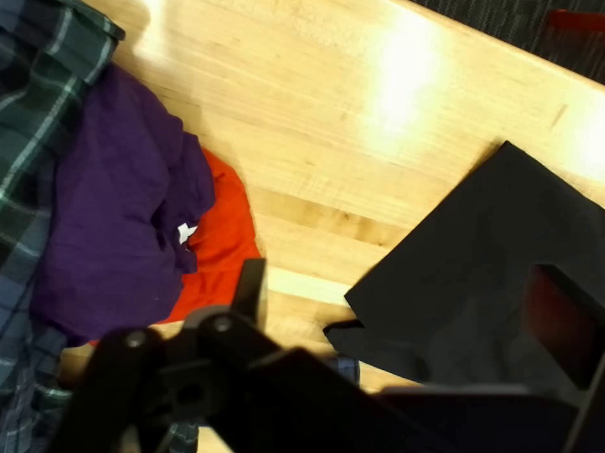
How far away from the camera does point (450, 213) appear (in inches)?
17.95

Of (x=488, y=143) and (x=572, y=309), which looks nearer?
(x=572, y=309)

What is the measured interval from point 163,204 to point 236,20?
0.147 metres

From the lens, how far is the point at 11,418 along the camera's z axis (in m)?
0.363

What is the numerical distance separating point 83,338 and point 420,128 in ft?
1.139

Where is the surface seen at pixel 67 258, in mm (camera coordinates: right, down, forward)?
(-159, 22, 325)

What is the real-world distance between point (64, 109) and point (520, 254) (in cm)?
42.1

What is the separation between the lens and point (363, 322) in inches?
19.44

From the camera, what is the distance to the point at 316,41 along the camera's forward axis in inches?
14.47

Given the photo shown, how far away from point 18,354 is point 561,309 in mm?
355

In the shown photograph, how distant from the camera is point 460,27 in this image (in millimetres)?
377

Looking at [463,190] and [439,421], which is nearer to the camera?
[439,421]

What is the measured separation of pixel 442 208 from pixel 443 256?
0.170ft

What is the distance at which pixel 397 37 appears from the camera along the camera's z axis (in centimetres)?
37.3

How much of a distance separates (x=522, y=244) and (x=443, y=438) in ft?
1.453

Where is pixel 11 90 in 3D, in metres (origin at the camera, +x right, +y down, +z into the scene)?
(-0.170, -0.080, 0.280)

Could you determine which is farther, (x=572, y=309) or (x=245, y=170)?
(x=245, y=170)

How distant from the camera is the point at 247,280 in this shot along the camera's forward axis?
0.453ft

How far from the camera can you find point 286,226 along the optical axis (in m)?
0.445

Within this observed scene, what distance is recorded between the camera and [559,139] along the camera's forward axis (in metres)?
0.432

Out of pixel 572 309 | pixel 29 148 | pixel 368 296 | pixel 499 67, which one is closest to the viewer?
pixel 572 309

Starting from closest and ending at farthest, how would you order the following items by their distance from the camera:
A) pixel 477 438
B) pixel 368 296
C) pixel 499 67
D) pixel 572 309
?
1. pixel 477 438
2. pixel 572 309
3. pixel 499 67
4. pixel 368 296

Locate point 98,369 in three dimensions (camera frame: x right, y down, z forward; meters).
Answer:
(-0.041, 0.029, 0.096)
